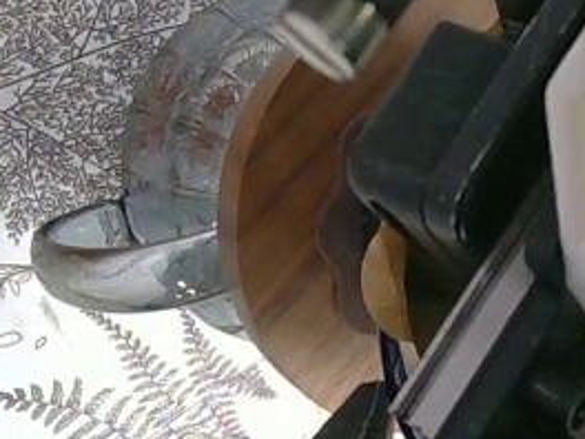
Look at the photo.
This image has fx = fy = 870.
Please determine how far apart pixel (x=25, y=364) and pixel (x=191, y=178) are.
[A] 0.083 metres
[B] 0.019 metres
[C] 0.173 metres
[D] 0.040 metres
A
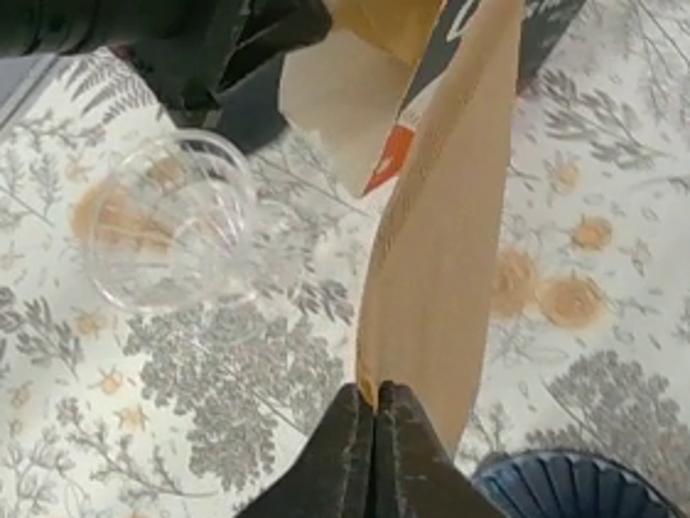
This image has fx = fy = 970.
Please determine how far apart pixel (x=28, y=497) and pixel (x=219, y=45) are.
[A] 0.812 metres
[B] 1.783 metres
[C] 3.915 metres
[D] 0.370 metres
D
